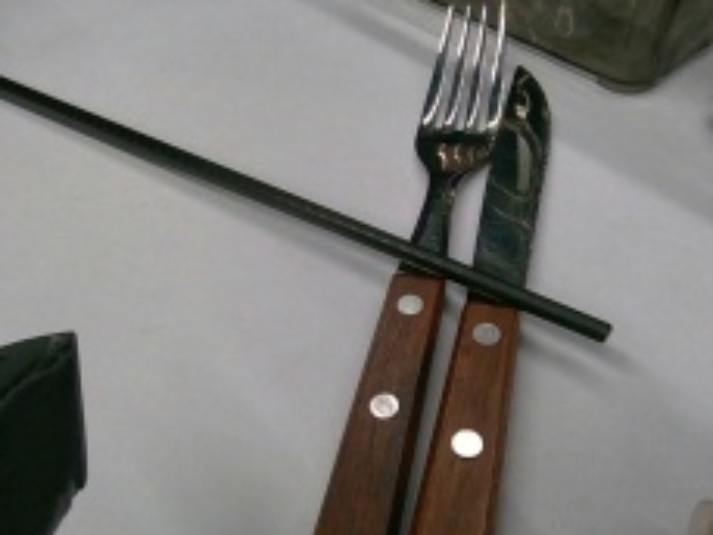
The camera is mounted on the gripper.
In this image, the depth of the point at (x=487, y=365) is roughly 14.0 cm.
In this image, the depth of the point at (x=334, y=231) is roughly 18.2 cm.
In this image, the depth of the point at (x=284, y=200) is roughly 18.8 cm.
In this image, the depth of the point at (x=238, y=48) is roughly 25.2 cm.
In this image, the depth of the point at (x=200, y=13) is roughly 27.2 cm.
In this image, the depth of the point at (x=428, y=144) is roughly 20.0 cm.
